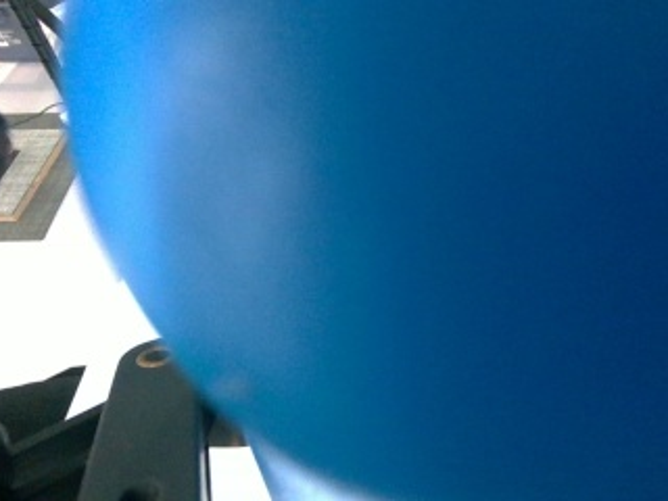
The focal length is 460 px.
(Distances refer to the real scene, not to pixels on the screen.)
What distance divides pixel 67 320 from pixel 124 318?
3.017 ft

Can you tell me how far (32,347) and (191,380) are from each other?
4.015 feet

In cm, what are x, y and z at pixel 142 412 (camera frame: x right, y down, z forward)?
(-3.1, 2.6, 7.3)

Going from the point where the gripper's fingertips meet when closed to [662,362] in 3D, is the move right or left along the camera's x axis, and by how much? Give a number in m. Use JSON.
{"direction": "right", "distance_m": 0.023}

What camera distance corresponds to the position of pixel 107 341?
0.341 meters

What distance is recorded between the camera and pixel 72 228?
4.340 ft

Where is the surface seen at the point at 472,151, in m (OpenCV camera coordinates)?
(0.014, -0.010, 0.044)

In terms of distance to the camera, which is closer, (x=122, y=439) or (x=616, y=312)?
(x=616, y=312)

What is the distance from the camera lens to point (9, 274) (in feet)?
3.995

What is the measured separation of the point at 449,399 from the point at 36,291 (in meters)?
1.373

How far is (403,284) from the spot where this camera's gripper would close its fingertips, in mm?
62

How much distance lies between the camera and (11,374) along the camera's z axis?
1030 mm

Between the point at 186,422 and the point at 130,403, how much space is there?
0.011 metres

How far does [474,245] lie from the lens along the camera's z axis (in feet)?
0.155

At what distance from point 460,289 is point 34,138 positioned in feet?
6.256

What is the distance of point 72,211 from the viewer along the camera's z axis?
1.370 m

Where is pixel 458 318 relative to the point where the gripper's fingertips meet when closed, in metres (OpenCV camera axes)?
(0.003, 0.001, -0.062)

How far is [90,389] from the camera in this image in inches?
12.45

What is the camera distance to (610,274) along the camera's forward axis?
1.75 inches

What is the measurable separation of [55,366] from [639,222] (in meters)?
1.230

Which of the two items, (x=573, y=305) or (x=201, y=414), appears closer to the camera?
(x=573, y=305)

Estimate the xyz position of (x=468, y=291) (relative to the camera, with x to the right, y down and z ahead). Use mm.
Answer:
(15, 4, 49)

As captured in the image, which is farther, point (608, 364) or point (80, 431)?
point (80, 431)

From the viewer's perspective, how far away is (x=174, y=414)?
0.073m

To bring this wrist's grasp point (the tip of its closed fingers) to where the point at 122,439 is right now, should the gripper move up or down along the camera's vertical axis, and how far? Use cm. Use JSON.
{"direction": "down", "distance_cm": 2.1}
